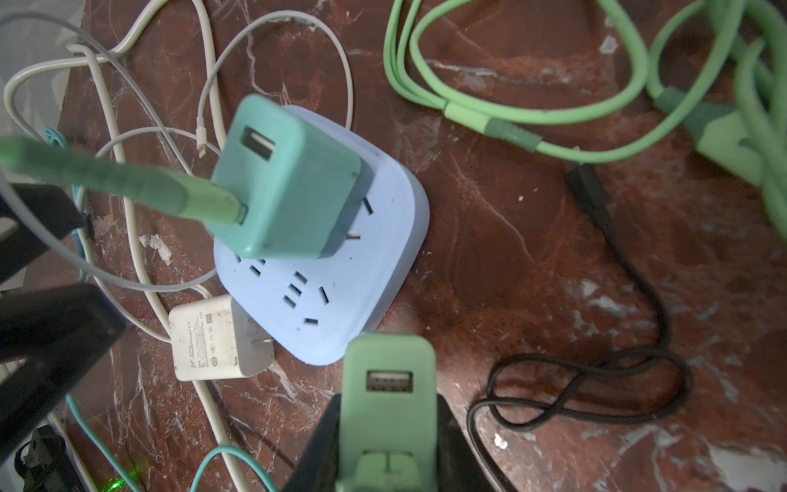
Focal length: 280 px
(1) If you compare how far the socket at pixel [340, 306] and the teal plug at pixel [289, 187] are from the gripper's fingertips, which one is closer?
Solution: the socket
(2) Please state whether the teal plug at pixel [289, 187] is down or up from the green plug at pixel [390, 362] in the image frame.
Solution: up
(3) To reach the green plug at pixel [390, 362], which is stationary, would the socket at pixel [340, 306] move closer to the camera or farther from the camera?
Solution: closer
